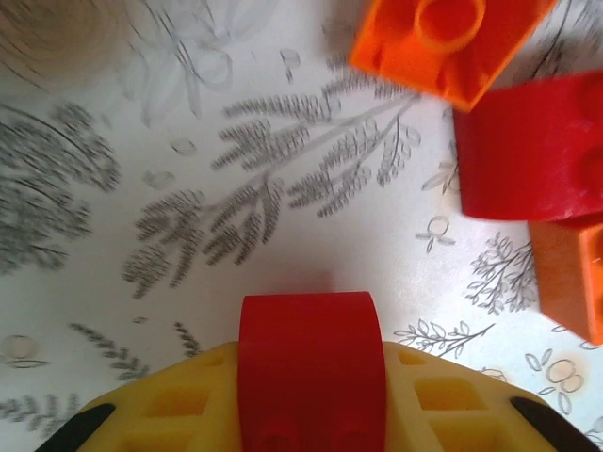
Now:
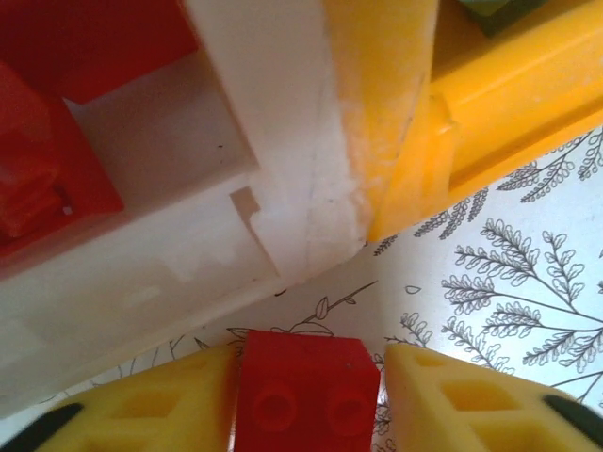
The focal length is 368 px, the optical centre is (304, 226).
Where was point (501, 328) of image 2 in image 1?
out of view
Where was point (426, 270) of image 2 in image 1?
out of view
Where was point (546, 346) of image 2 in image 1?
out of view
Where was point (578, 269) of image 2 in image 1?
out of view
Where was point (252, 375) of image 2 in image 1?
moved
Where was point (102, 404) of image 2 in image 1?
on the gripper
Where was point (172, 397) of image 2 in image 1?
on the gripper
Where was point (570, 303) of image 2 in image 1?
out of view
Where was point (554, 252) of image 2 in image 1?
out of view
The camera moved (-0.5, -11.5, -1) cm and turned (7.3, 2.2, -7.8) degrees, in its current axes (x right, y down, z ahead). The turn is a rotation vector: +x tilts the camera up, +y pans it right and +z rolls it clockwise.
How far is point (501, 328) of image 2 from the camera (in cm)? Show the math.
Same point in image 1: out of view, so can't triangulate
Depth ≈ 10.5 cm
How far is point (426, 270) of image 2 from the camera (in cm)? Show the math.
Same point in image 1: out of view, so can't triangulate
Depth ≈ 10.1 cm
